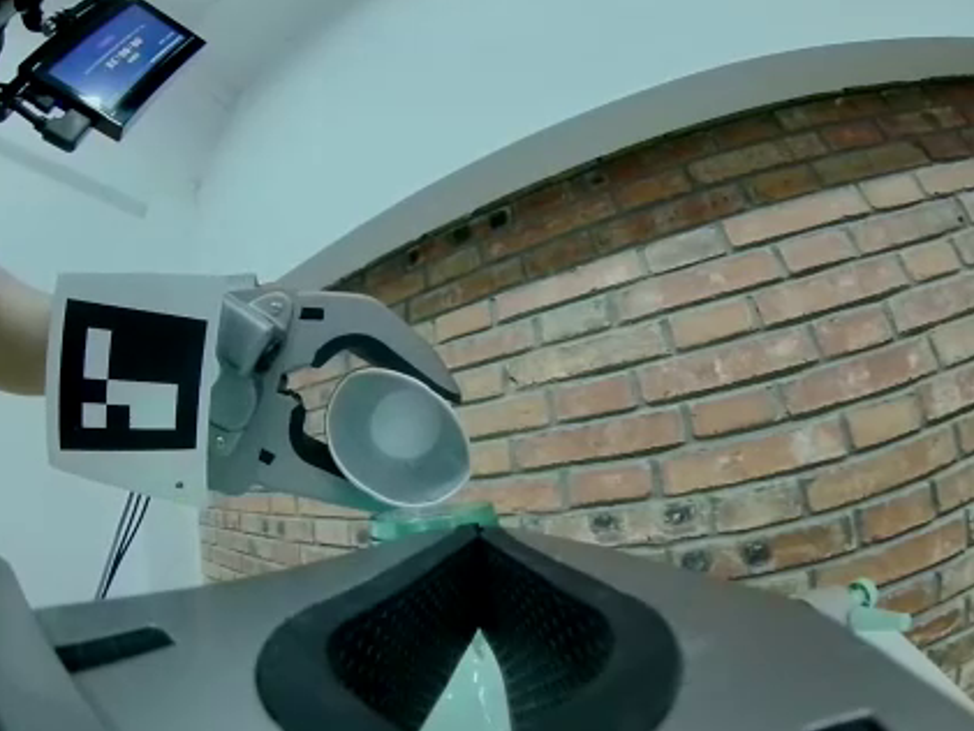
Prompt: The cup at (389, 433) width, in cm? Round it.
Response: I'd say 9 centimeters.

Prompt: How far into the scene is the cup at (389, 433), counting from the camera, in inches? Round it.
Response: Close to 8 inches.

